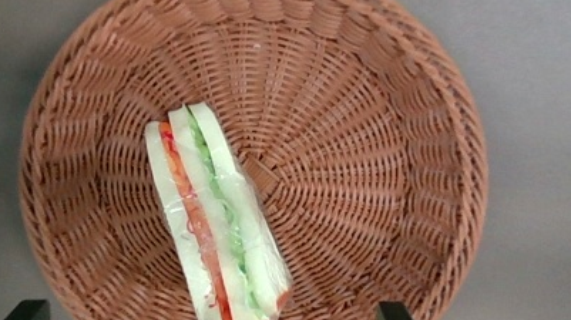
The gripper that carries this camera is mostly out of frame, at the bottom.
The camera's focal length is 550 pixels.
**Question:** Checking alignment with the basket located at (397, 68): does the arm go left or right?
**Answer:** Right

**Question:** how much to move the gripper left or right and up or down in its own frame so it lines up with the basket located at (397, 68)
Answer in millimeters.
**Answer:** Right by 100 millimeters and up by 61 millimeters

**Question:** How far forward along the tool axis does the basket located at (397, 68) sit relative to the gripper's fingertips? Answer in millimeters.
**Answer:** 192 millimeters

